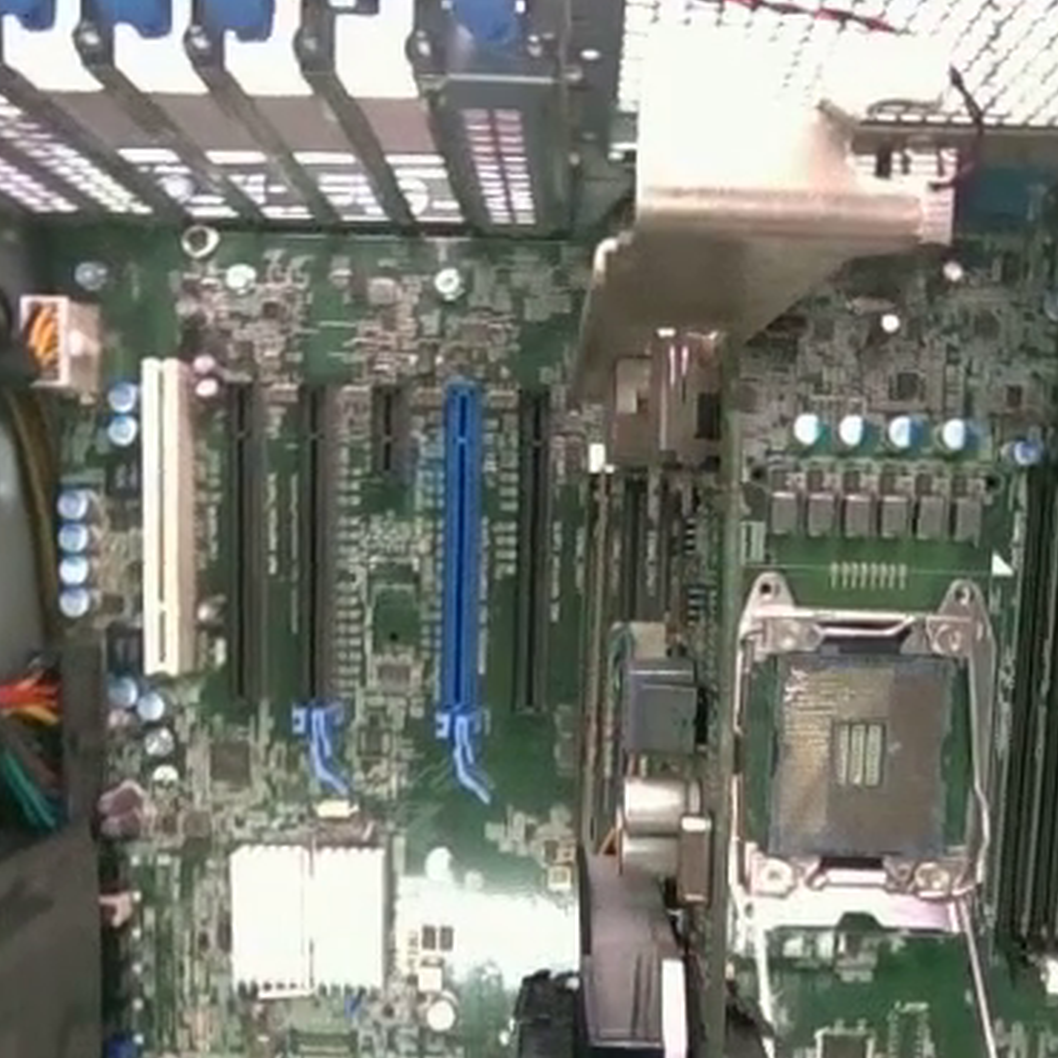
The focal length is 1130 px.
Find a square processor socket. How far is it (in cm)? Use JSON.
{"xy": [861, 712], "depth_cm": 32.3}
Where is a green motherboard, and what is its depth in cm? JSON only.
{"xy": [359, 807], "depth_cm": 32.7}
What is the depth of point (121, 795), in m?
0.322
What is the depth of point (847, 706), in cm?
32.3
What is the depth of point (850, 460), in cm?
31.7
